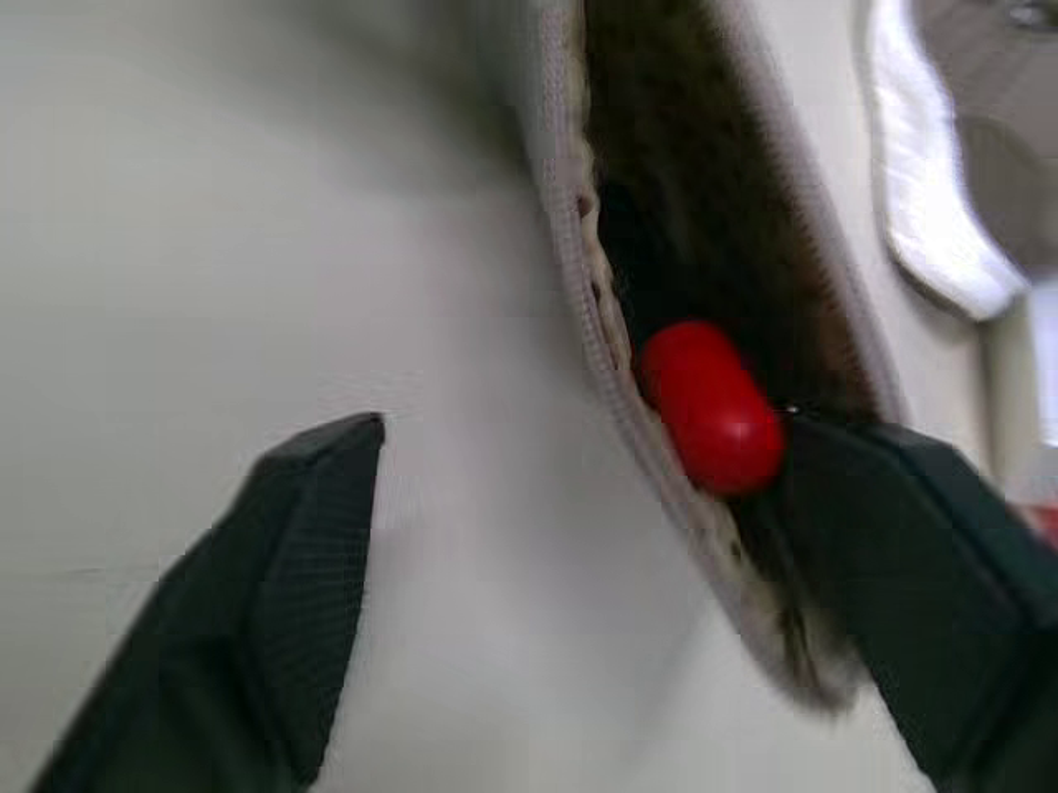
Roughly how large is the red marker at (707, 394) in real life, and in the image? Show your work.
Physical span ≈ 2.9 cm
Edges: (673, 324), (754, 490)
Apparent span = √((754 − 673)² + (490 − 324)²) = 185 px
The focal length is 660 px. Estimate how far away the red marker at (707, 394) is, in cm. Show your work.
Distance = focal length × physical span / apparent span = 660 × 2.9 / 185 = 10.3 cm
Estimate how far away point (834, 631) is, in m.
0.093
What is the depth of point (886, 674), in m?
0.075
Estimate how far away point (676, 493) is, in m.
0.099
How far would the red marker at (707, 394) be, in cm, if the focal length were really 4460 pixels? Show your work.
Distance = focal length × physical span / apparent span = 4460 × 2.9 / 185 = 69.9 cm
